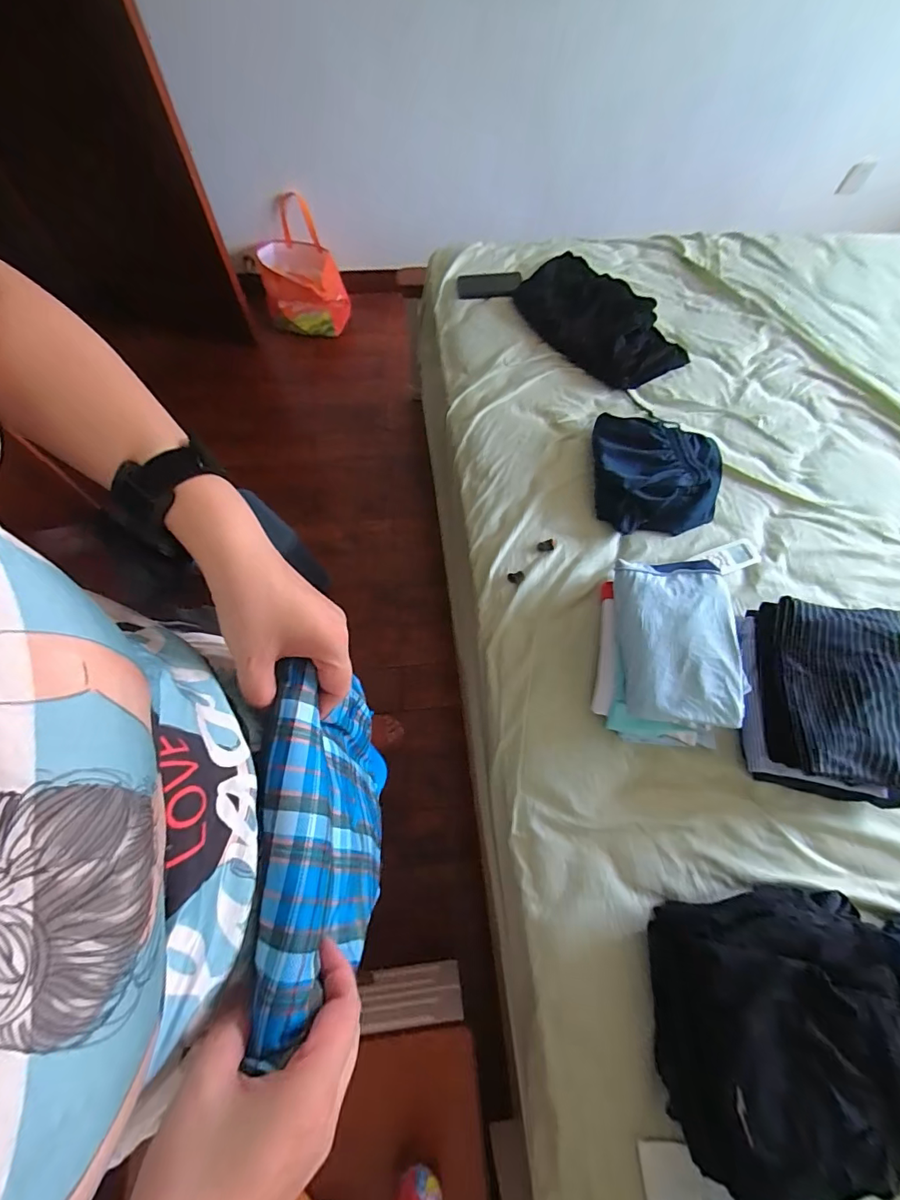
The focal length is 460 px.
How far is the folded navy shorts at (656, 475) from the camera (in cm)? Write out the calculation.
Endpoints: (592, 472), (722, 472)
Actual span ≈ 24.8 cm
Span in the image = 722 − 592 = 130 px
Distance = focal length × actual span / span in the image = 460 × 24.8 / 130 = 87.8 cm
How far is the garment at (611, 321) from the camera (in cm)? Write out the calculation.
Endpoints: (538, 267), (681, 368)
Actual span ≈ 39.6 cm
Span in the image = √((681 − 538)² + (368 − 267)²) = 175 px
Distance = focal length × actual span / span in the image = 460 × 39.6 / 175 = 104.1 cm
